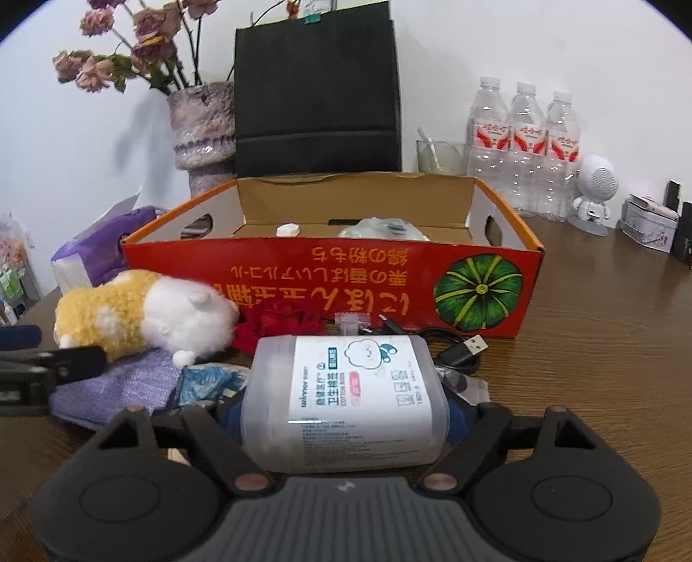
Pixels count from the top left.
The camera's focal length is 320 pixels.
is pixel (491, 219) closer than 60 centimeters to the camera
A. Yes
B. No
A. Yes

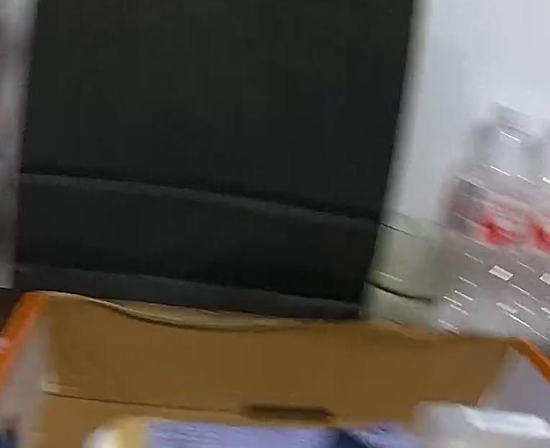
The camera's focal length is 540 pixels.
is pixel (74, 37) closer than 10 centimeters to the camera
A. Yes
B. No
B. No

